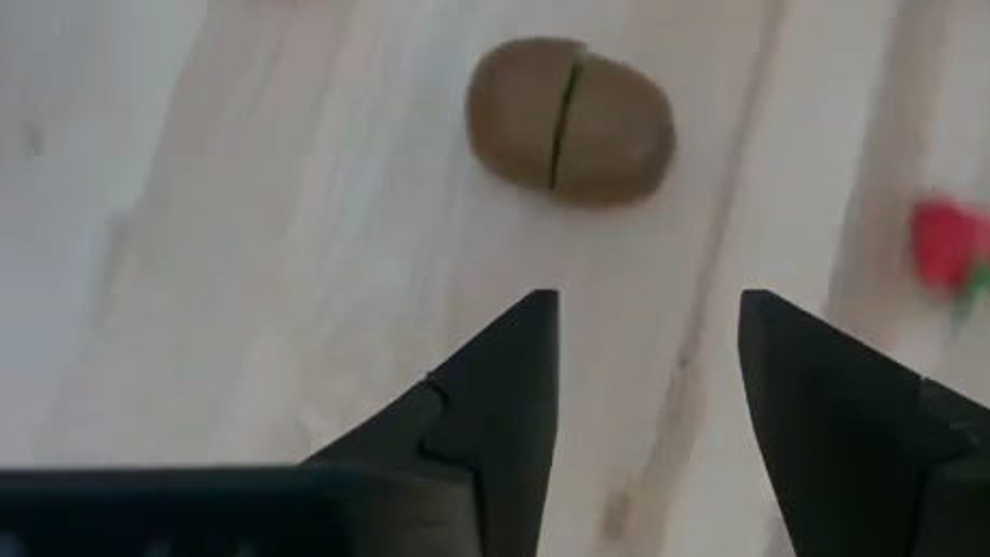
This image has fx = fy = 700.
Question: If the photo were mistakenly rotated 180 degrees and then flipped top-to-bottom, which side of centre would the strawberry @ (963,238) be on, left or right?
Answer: Left.

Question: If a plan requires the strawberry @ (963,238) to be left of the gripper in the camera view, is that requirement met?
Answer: No.

